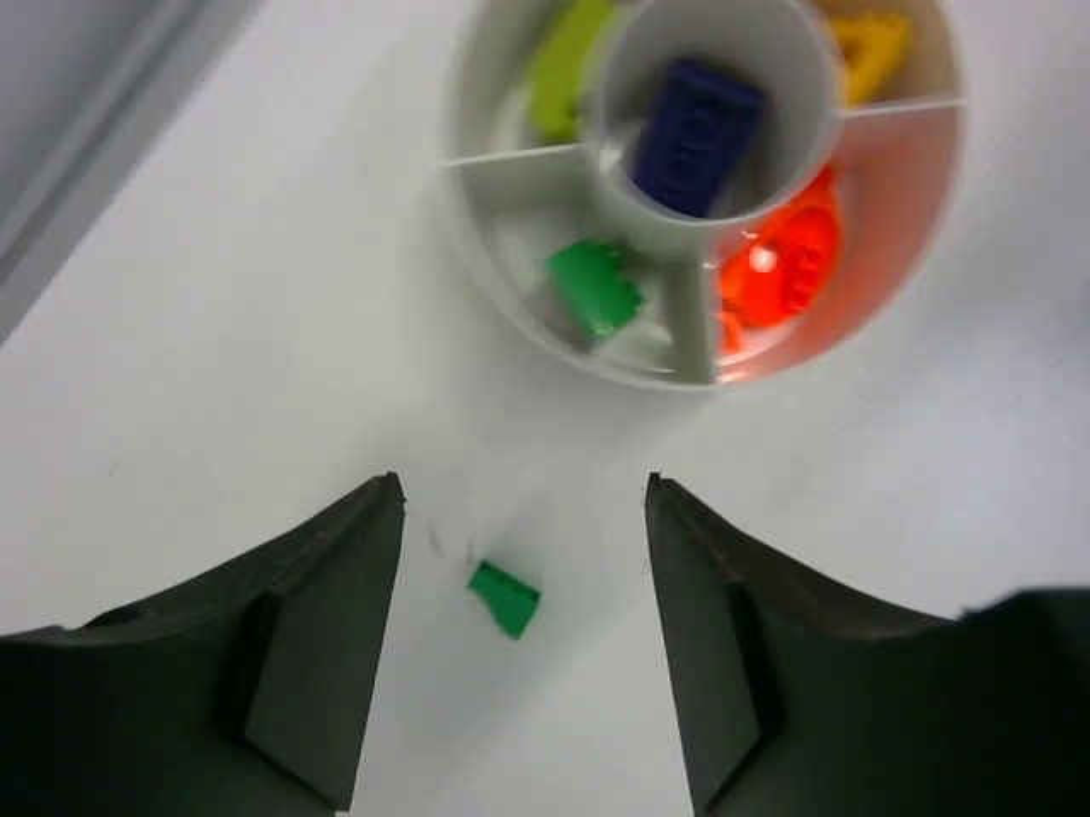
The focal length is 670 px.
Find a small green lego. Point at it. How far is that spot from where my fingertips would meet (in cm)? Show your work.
Where the fingertips would meet: at (521, 493), depth: about 14.9 cm
Small green lego: at (588, 279), depth: about 22.2 cm
Ahead = object depth - fingertip depth = 22.2 - 14.9 = 7.3 cm
Right of the fingertips: about 1.9 cm
Down from the fingertips: about -6.2 cm
Total distance = sqrt(ahead^2 + right^2 + down^2) = sqrt(7.3^2 + 1.9^2 + (-6.2)^2) = 9.8 cm
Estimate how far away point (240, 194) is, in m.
0.296
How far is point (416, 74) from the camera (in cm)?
28.5
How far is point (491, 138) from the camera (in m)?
0.238
